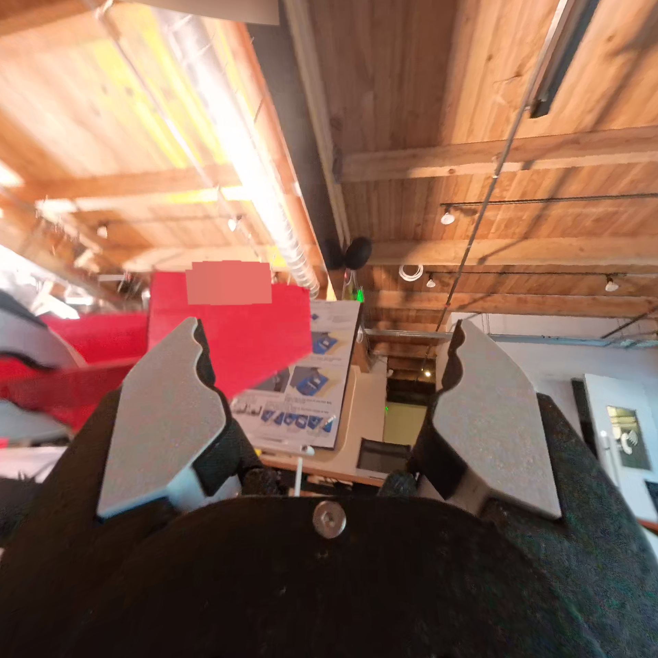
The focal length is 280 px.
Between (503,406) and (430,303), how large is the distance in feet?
15.565

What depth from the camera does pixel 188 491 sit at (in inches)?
2.42

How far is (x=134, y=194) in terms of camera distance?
3.045 m

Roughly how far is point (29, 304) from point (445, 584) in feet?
23.895

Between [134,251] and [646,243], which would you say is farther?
[134,251]

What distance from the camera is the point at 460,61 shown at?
191.9 centimetres

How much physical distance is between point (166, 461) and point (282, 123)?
1827 mm

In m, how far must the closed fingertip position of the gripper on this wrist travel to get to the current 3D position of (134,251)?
5.619

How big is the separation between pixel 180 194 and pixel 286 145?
1947 mm

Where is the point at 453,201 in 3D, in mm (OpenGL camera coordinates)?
(1335, 1364, -2958)

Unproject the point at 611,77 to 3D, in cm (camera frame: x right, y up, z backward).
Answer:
(193.3, 171.7, -188.6)

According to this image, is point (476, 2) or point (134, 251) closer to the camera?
point (476, 2)

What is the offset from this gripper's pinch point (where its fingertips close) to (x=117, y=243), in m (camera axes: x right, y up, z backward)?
(-3.534, 1.414, -4.465)

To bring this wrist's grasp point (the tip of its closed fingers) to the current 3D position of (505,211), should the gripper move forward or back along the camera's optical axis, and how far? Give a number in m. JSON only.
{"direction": "forward", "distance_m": 2.828}

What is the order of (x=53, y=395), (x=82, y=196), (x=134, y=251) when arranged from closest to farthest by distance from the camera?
(x=53, y=395), (x=82, y=196), (x=134, y=251)

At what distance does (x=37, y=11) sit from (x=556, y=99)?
381.4 cm

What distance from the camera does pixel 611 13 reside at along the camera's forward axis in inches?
64.04

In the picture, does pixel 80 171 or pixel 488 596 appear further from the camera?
pixel 80 171

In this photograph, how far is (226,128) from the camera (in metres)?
1.767

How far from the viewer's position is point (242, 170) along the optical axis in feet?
6.660

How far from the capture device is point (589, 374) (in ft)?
13.301

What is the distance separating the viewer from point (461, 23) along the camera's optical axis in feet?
5.741

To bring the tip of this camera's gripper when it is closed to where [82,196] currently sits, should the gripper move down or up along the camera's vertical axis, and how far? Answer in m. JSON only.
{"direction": "up", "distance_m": 1.554}

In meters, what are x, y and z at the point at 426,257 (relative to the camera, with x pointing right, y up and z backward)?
(1.214, 0.886, -3.438)

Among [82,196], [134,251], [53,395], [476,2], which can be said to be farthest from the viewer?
[134,251]

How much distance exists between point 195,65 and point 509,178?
2691mm

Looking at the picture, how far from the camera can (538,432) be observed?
0.071 meters
